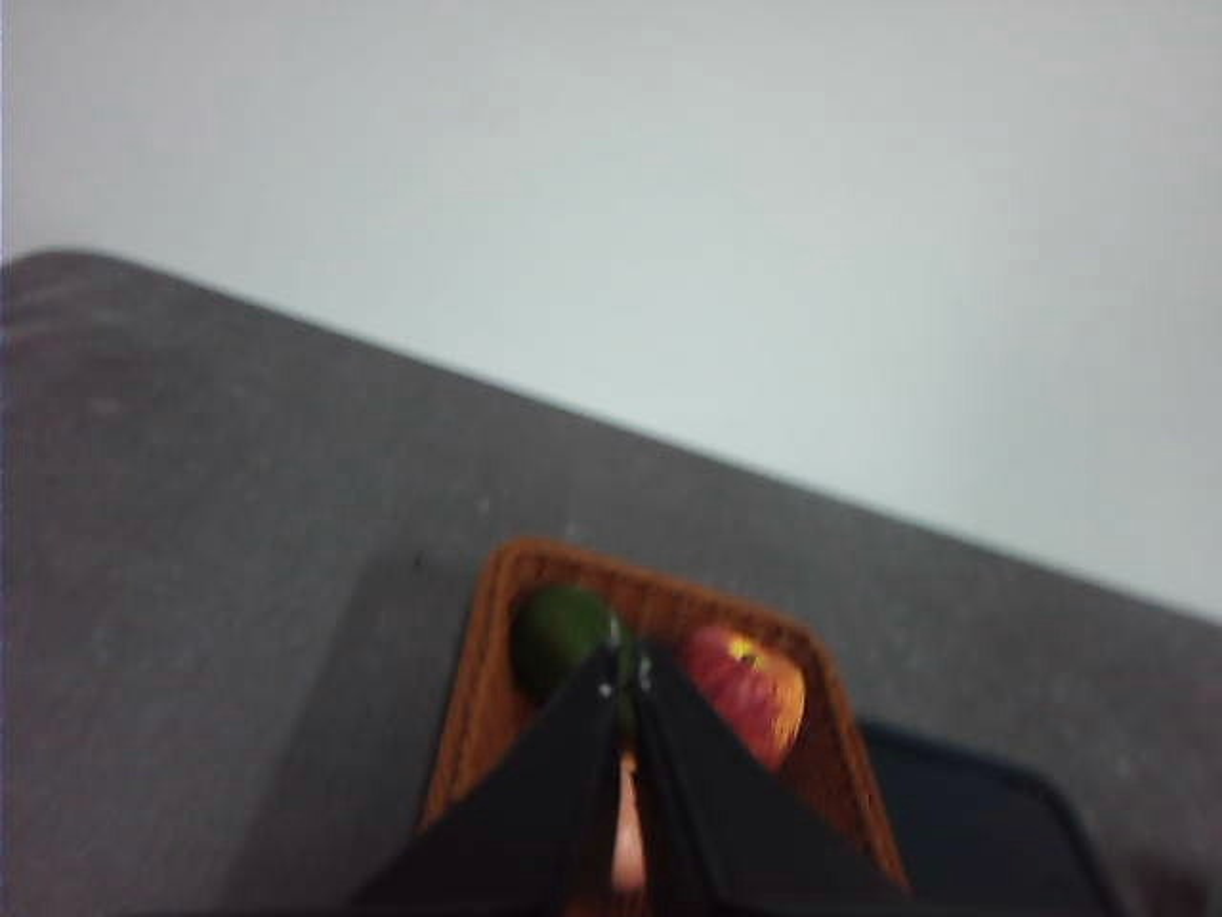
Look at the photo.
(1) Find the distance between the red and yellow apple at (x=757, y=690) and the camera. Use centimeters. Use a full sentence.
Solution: The distance between the lens and the red and yellow apple at (x=757, y=690) is 39.9 cm.
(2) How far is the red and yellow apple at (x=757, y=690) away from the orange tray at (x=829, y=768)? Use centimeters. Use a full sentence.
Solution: The Euclidean distance from the red and yellow apple at (x=757, y=690) to the orange tray at (x=829, y=768) measures 5.7 cm.
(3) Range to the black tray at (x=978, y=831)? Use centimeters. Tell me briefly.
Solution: The depth of the black tray at (x=978, y=831) is 49.2 cm.
